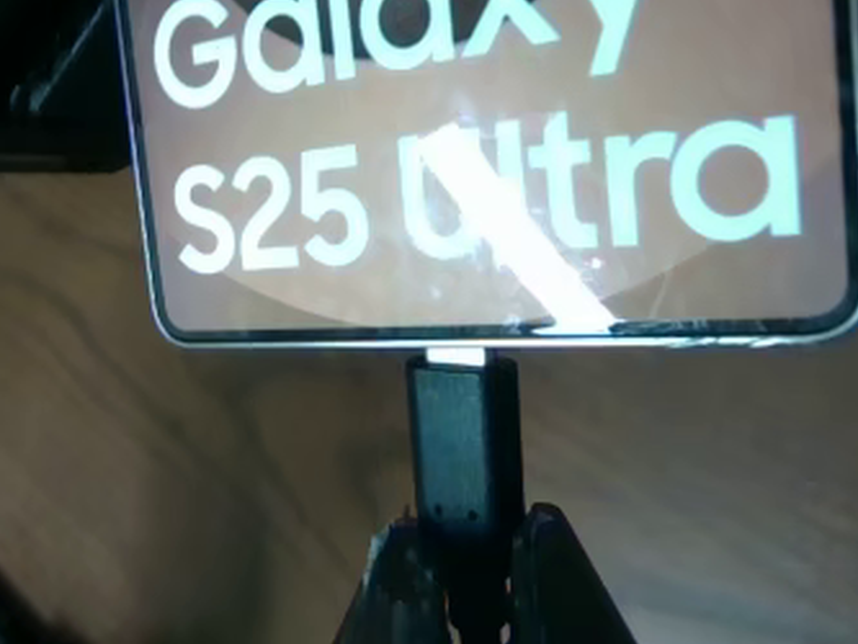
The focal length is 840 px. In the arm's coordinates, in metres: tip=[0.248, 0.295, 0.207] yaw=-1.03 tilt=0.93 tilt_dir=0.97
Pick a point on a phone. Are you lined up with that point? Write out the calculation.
Phone: pixel (490, 29)
Going straight down, the gripper lands at: (779, 615)
Gap right in the picture ≈ 0.022 m (measured parallel to the ground, though from here the point appears left of the landing spot)
Gap up in the picture ≈ 0.046 m
Picture right, in the arm's axes = (cos(yaw), sin(yaw)) = (cos(-1.03), sin(-1.03)) = (0.515, -0.857)
Picture up, in the arm's axes = (-sin(yaw), cos(yaw)) = (0.857, 0.515)
Move = gap right × picture right + gap up × picture up = 0.022 × (0.515, -0.857) + 0.046 × (0.857, 0.515) = (0.051, 0.005) m
New position = tip + move = (0.248, 0.295) + (0.051, 0.005) = (0.299, 0.300) m
Length of the move = √(0.051² + 0.005²) = 0.051 m
Lined up (within 0.02 m)? 0.051 ≥ 0.02, so no
